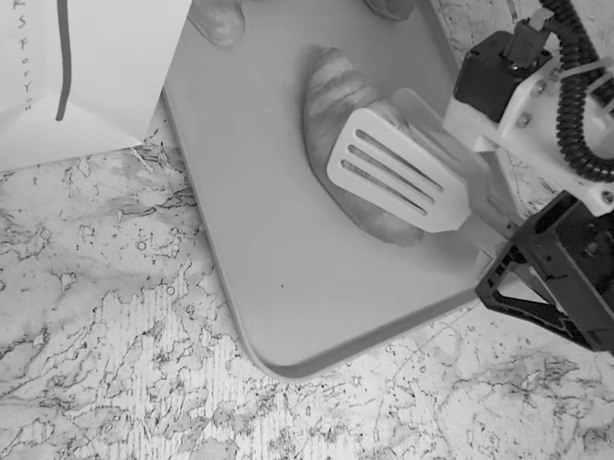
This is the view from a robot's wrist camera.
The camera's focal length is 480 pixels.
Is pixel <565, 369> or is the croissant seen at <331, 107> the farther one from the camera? Pixel <565, 369>
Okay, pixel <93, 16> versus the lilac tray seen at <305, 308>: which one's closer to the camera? Pixel <93, 16>
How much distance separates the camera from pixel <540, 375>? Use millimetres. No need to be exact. 413 millimeters
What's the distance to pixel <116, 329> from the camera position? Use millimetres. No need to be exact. 259 millimeters
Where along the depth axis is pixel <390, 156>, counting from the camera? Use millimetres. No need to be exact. 314 millimeters
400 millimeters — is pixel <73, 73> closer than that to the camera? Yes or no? Yes
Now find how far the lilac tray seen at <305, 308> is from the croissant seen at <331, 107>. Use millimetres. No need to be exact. 128 millimeters
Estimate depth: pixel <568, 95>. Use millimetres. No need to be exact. 231 millimeters
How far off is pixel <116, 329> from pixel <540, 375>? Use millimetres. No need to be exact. 329 millimeters
